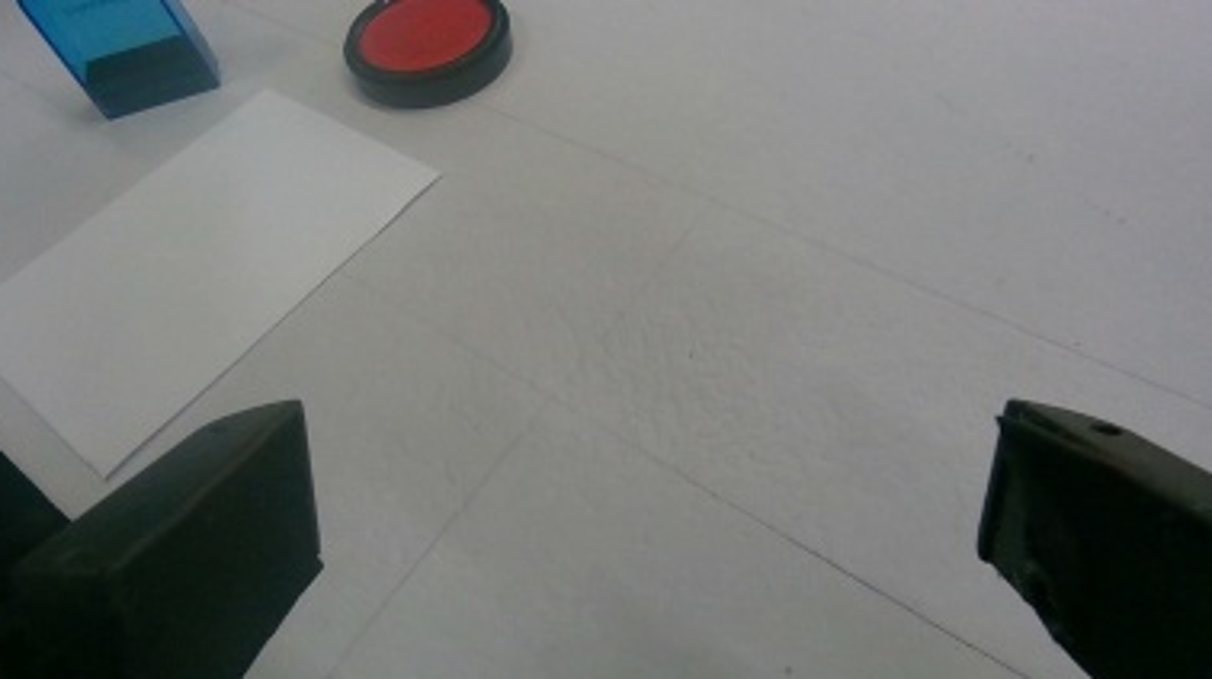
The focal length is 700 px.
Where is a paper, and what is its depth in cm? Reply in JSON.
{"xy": [200, 267], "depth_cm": 24.6}
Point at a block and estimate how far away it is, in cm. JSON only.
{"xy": [120, 52], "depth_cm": 27.4}
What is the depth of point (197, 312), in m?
0.235
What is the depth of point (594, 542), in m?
0.181
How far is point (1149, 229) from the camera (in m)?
0.214
